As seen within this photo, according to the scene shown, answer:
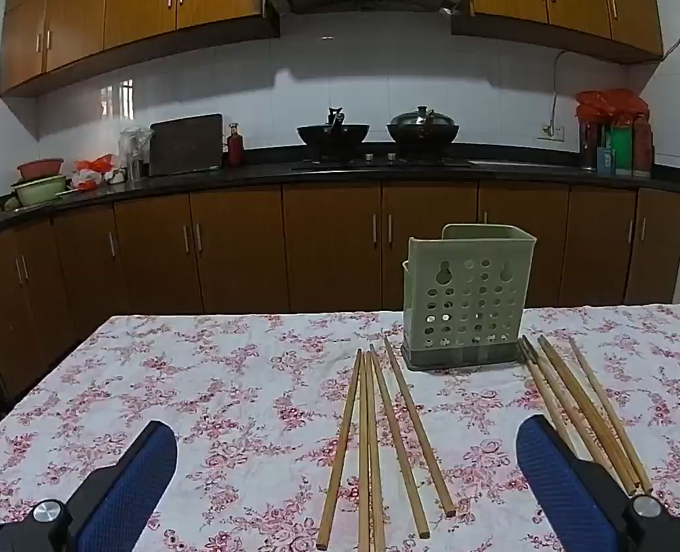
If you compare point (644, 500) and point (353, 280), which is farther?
point (353, 280)

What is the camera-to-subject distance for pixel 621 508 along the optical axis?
58 mm

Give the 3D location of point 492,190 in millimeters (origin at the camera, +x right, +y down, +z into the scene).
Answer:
(589, -339, 1493)

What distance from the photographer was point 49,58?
150.6 centimetres

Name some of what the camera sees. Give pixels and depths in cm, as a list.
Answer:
- holder (465, 297): 39.6 cm

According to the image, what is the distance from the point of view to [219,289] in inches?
64.43

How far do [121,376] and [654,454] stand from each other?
1.794 feet

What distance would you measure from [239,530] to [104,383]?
0.867 ft

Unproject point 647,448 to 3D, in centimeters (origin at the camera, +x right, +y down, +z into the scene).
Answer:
(26.9, 14.5, 25.9)

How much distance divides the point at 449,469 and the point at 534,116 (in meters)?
2.133

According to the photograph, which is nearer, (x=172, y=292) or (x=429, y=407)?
(x=429, y=407)

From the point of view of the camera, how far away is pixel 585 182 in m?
1.458

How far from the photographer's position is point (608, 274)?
5.131 ft

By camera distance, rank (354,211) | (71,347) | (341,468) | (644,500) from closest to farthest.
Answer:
1. (644,500)
2. (341,468)
3. (354,211)
4. (71,347)

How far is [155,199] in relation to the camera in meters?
1.532

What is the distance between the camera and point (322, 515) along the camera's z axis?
0.794 ft

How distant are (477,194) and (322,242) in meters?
0.627

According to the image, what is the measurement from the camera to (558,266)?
156.7cm
